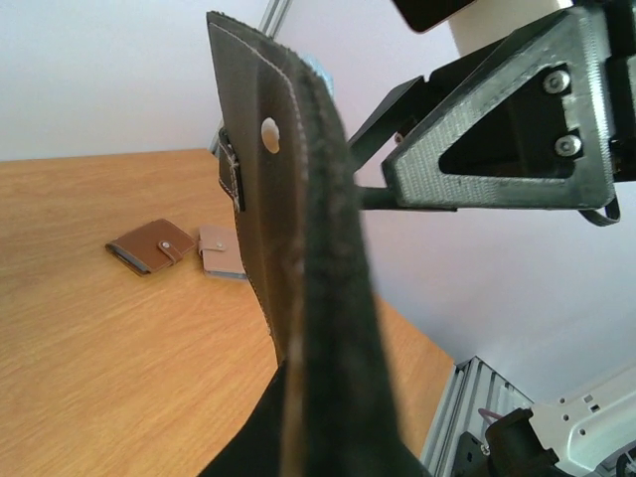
I need to know: is the spot at pixel <360, 142> over 30 cm from the camera? no
I'd like the distance from the camera to the spot at pixel <424, 133>. (in cm) 11.5 cm
Estimate the real-world distance between the spot at pixel <530, 115> and the spot at pixel <73, 258>. (in cm) 52.3 cm
please estimate depth for the spot at pixel <468, 160>
(in cm) 18.6 cm
